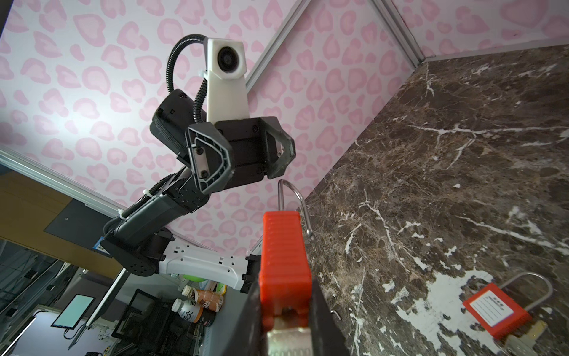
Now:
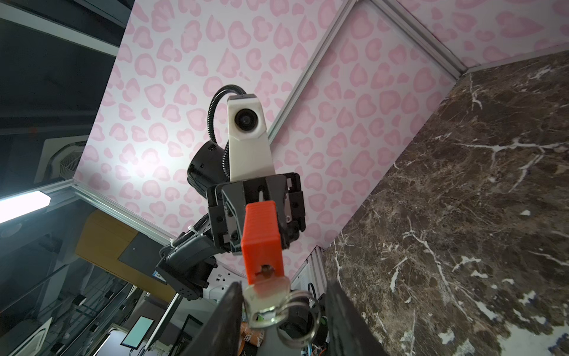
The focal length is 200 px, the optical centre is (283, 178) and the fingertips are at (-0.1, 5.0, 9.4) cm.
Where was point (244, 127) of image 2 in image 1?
[225, 66]
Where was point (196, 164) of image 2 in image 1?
[165, 108]
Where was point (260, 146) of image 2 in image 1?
[239, 90]
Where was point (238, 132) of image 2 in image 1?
[220, 70]
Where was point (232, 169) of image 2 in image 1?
[210, 113]
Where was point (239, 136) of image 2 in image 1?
[221, 74]
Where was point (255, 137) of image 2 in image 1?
[236, 77]
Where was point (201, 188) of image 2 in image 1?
[171, 135]
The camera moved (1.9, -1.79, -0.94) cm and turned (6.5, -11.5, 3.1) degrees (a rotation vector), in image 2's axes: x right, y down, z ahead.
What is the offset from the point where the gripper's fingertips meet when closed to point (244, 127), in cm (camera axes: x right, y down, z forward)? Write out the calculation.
In image 1: (225, 66)
Lens distortion: small, but non-square pixels can throw off triangulation
Depth: about 19.0 cm
Right of the camera: about -3.7 cm
Down from the camera: about -4.6 cm
Offset = (right, down, depth) - fingertips = (-3.7, -4.6, 19.0) - (-0.1, 5.0, 9.4) = (-3.6, -9.6, 9.6) cm
Is that point where the fingertips would close? no
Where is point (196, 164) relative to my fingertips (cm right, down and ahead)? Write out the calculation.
In image 1: (165, 108)
Lens distortion: small, but non-square pixels can throw off triangulation
Depth: about 26.7 cm
Right of the camera = (x - centre x) * depth / focal length = (196 - 283) * 26.7 / 200 = -11.6 cm
Down from the camera = (y - centre y) * depth / focal length = (164 - 178) * 26.7 / 200 = -1.9 cm
Offset = (right, down, depth) - fingertips = (-11.6, -1.9, 26.7) - (-0.1, 5.0, 9.4) = (-11.5, -6.9, 17.3) cm
Is that point where the fingertips would close? no
